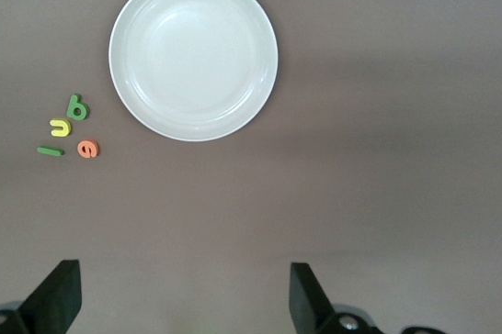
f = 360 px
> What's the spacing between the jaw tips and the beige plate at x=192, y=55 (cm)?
Around 31.7 cm to the beige plate at x=192, y=55.
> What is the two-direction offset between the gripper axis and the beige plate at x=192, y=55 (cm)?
Go 1.0 cm left and 13.2 cm up.
